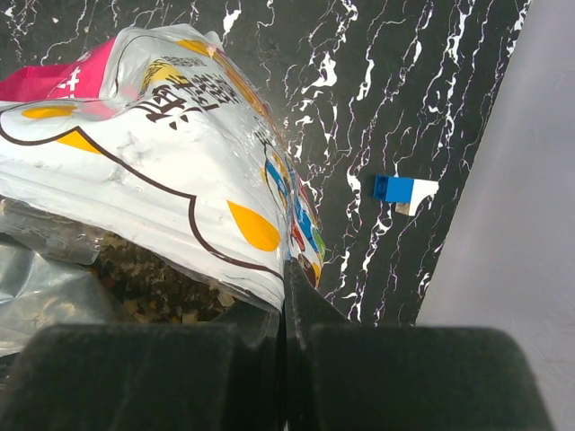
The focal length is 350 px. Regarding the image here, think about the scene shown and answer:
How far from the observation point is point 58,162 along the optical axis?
0.114m

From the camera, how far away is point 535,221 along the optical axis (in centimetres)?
44.3

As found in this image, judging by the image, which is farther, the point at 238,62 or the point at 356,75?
the point at 356,75

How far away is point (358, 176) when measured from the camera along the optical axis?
467 mm

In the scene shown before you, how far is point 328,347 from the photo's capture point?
34 millimetres

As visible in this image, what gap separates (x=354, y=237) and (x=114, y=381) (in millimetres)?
465

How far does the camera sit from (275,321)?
83 mm

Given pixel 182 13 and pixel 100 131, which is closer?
pixel 100 131

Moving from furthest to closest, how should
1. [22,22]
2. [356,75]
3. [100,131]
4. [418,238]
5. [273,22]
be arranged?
[418,238] > [356,75] > [273,22] > [22,22] > [100,131]

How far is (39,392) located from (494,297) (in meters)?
0.537

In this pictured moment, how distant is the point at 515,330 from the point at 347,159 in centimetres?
29.9

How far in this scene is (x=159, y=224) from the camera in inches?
4.27

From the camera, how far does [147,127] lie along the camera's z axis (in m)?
0.127

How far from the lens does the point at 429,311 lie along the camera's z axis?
0.543 meters

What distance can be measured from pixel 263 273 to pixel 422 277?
480 mm

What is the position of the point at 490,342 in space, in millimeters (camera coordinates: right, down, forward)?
(19, 12, 33)

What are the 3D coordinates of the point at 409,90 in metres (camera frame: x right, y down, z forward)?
(0.161, -0.171, 0.464)

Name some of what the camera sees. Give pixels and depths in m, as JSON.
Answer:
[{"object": "pouch", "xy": [162, 171], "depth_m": 0.119}]
